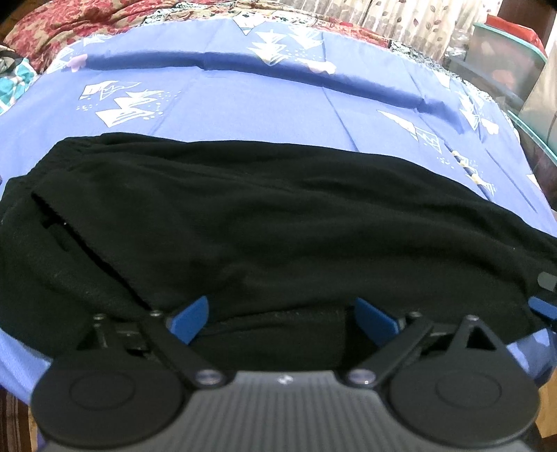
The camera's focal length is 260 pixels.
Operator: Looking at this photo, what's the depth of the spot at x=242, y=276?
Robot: 15.3 cm
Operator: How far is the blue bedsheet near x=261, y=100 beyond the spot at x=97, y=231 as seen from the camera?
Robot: 24.4 cm
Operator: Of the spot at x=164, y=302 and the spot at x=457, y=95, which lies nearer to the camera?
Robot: the spot at x=164, y=302
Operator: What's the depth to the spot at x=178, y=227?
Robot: 14.8 cm
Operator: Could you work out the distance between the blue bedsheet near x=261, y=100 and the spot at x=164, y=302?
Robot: 35.5 cm
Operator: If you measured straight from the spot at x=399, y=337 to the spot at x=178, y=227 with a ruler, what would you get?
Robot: 13.2 cm
